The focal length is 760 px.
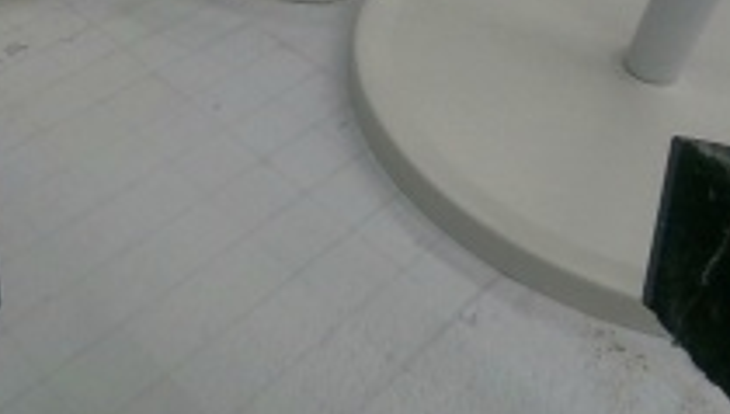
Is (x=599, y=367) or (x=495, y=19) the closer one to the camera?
(x=599, y=367)

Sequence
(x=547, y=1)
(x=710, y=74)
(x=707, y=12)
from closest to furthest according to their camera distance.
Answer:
(x=707, y=12) → (x=710, y=74) → (x=547, y=1)

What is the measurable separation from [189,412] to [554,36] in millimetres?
189

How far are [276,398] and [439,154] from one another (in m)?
0.092

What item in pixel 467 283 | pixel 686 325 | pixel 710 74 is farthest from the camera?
pixel 710 74

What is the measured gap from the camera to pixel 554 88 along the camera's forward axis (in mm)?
267

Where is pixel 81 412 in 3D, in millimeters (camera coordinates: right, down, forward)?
(-70, 51, 182)

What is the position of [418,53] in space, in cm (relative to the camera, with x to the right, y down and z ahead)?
(1.8, -5.5, 27.3)

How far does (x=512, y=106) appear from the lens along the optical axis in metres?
0.259

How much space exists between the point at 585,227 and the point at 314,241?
0.077 meters

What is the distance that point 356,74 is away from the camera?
0.865 feet

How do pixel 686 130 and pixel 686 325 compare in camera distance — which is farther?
pixel 686 130

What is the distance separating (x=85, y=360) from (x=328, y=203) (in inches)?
3.39

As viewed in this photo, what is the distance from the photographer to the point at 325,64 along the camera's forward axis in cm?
28.1

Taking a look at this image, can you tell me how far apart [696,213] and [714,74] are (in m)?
0.207

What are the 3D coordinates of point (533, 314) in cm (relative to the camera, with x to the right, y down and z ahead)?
(4.5, 2.9, 21.9)

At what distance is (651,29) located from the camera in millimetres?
265

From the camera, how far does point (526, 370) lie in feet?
0.682

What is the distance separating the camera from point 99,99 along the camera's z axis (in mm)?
255

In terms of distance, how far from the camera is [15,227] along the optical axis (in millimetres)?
214

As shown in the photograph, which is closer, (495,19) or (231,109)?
(231,109)

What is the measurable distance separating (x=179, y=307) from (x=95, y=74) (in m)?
0.106

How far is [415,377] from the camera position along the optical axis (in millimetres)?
202
